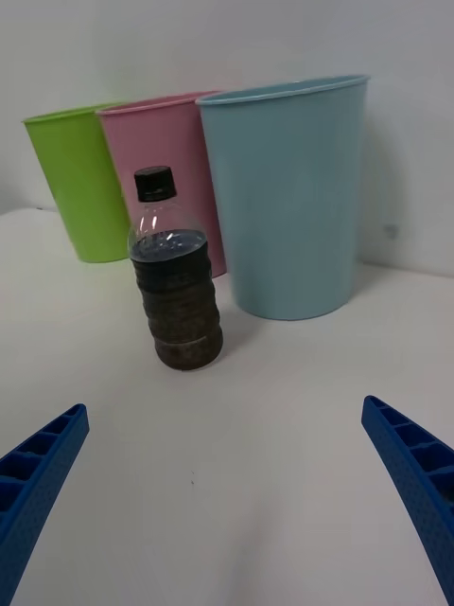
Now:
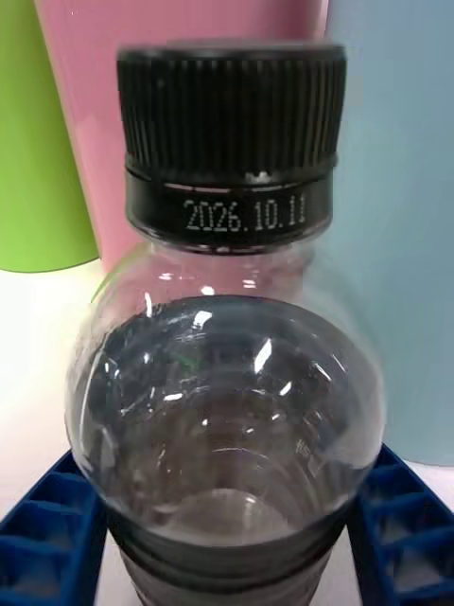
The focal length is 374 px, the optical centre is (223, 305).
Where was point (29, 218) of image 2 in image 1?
[103, 231]
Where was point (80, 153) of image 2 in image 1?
[125, 194]
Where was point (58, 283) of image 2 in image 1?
[118, 266]
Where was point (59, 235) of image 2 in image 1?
[118, 239]
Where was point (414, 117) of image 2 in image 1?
[222, 171]
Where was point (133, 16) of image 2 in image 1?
[140, 143]
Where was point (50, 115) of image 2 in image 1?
[113, 177]
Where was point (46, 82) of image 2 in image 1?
[111, 163]
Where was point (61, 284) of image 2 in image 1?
[120, 266]
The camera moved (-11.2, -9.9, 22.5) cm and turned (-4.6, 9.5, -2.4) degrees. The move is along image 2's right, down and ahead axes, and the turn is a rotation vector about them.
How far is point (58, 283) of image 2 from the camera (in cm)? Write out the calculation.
Same point in image 1: (118, 266)
Lens distortion: small
Corrected for the turn = (118, 266) rotated by (4.6, -9.5, 2.4) degrees = (48, 226)
Shift in y = 226 − 283 = -57 px
Pixels from centre = 226 − 305 = -79 px
Depth = (focal length × move down − pixels from centre × move ahead) ÷ shift = (374 × (-9.9) − (-79) × 22.5) ÷ (-57) = (-3702.6 − (-1777.5)) ÷ (-57) = -1925.1 ÷ (-57) = 33.8 cm
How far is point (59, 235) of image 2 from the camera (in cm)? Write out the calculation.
Same point in image 1: (118, 239)
Lens distortion: small
Corrected for the turn = (118, 239) rotated by (4.6, -9.5, 2.4) degrees = (48, 196)
Shift in y = 196 − 235 = -39 px
Pixels from centre = 196 − 305 = -109 px
Depth = (focal length × move down − pixels from centre × move ahead) ÷ shift = (374 × (-9.9) − (-109) × 22.5) ÷ (-39) = (-3702.6 − (-2452.5)) ÷ (-39) = -1250.1 ÷ (-39) = 32.1 cm
